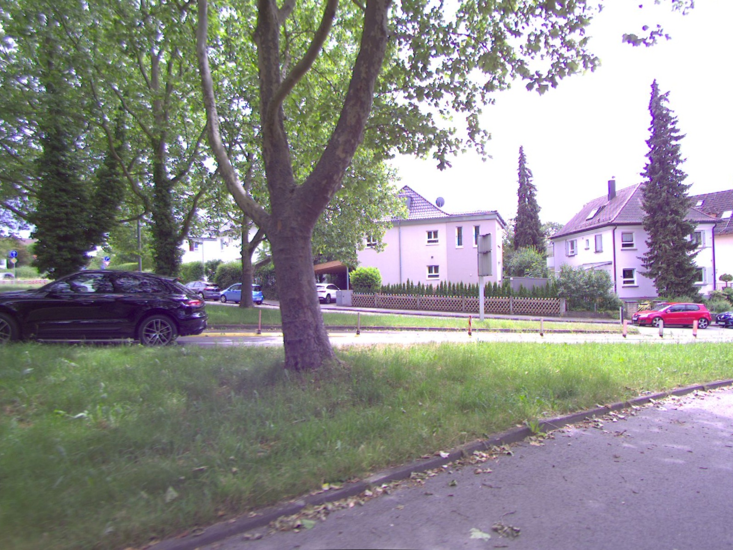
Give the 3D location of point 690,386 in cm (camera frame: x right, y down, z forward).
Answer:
(467, 154, 645)

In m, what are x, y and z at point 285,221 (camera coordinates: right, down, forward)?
(-1.09, -0.69, 6.05)

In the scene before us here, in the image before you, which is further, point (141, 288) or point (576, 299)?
point (576, 299)

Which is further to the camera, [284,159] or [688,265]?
[688,265]

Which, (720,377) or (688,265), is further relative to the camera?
(688,265)

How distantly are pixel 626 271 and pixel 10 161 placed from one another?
138 ft

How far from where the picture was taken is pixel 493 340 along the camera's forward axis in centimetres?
876

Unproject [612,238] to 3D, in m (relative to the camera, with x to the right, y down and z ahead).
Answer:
(19.50, -2.80, 35.60)

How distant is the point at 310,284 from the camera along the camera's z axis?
6.20 meters

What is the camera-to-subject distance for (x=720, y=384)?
22.1 feet

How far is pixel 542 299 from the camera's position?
3135 cm

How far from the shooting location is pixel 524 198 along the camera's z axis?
145 ft

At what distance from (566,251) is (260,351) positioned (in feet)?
133

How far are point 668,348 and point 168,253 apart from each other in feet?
57.0

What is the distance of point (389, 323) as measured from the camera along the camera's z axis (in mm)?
17273

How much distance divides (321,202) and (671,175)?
35.0m

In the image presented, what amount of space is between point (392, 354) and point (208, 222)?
77.0 ft

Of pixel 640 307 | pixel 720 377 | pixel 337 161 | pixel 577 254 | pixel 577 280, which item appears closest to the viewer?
pixel 337 161

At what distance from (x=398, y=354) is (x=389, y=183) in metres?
15.8

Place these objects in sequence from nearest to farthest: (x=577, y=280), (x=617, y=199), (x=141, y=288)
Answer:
(x=141, y=288)
(x=577, y=280)
(x=617, y=199)

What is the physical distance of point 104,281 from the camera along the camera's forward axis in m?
9.37

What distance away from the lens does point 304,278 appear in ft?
20.2

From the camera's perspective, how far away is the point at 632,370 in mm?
6661
